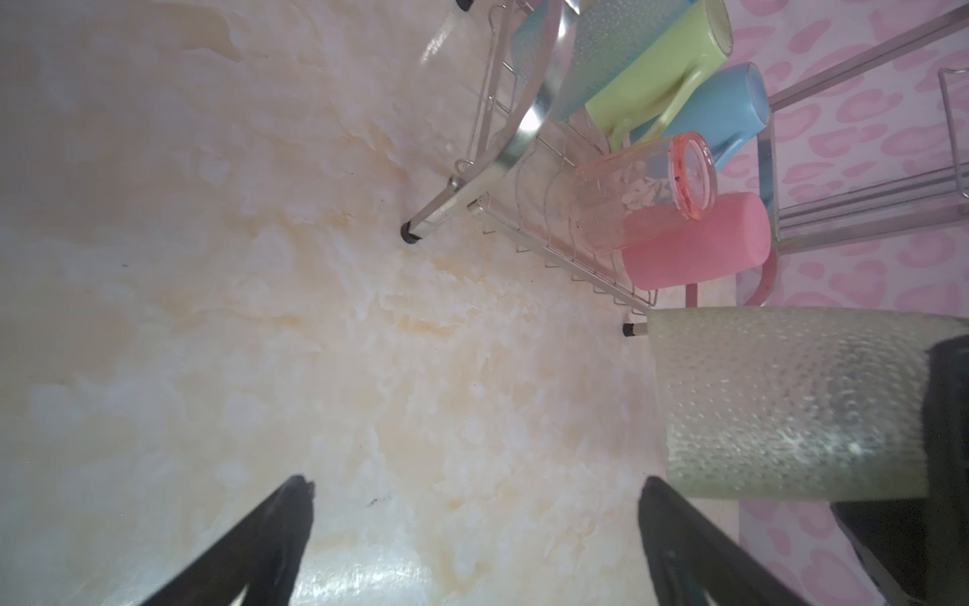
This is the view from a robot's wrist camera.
whats the distance gripper tips -> the blue mug at x=724, y=110
Round it.
Answer:
0.39 m.
Estimate the distance from the fingertips to the rack leg at x=432, y=215. Round it.
Answer:
0.17 m.
Is the green mug at x=651, y=91 to the gripper's left or to its right?
Answer:
Right.
lateral/vertical alignment correction for the pink tumbler at x=721, y=245
Round it.
Answer:
Right: 0.21 m / up: 0.00 m.
Give the along-axis distance from the fingertip plane to the pink tumbler at x=721, y=245. Round it.
Answer:
0.21 m.
State the up/down offset of the green mug at x=651, y=91 from the gripper's pointing line in the gripper's frame. Round it.
Answer:
Up: 0.11 m.
